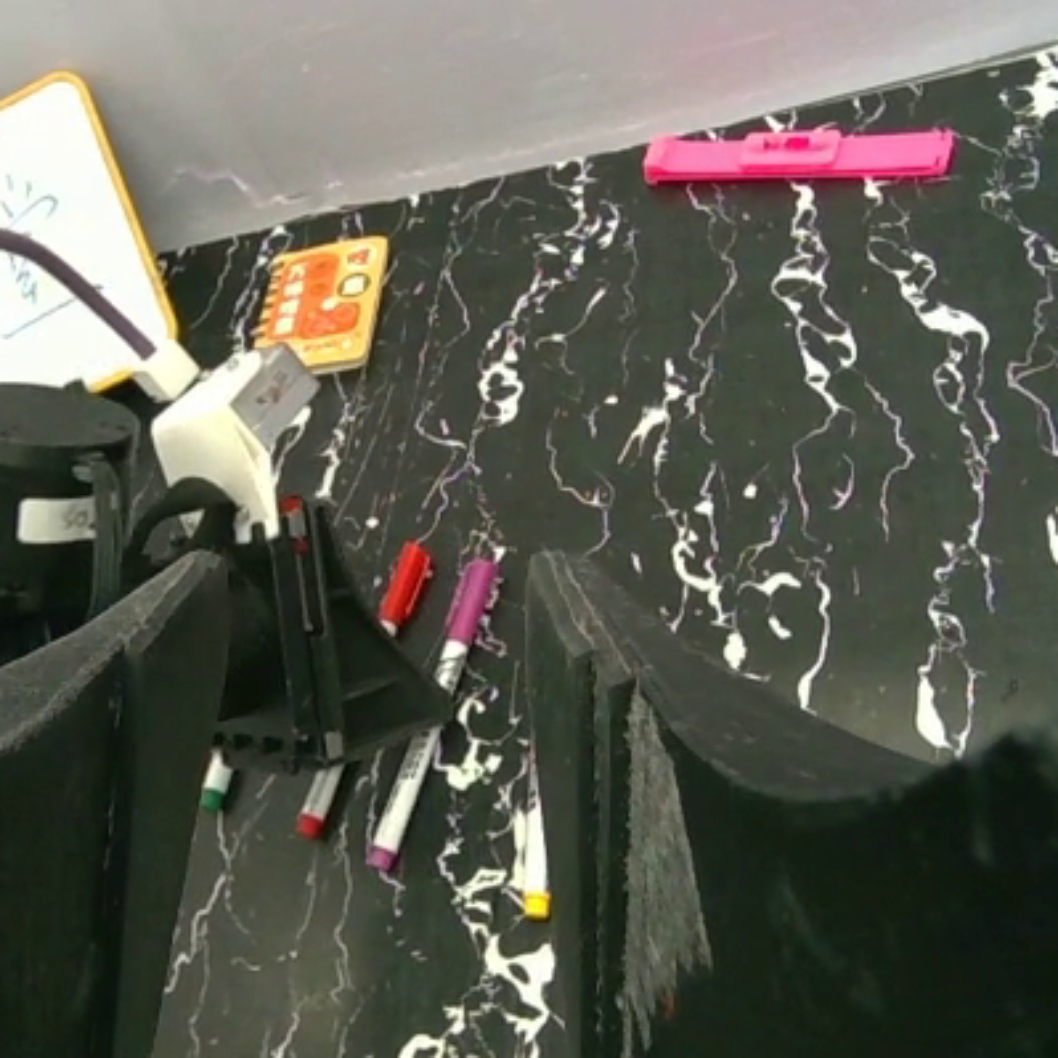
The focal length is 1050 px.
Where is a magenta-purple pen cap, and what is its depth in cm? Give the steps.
Pixel: (478, 576)
Opposite edges: (459, 643), (482, 561)
Size in pixels = √((482 - 459)² + (643 - 561)²) = 85 px
Physical size ≈ 3.9 cm
Distance = focal length · physical size / size in pixels = 1050 · 3.9 / 85 = 48.2 cm
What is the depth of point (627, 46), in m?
0.603
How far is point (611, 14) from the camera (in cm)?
59.0
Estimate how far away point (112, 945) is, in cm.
8.9
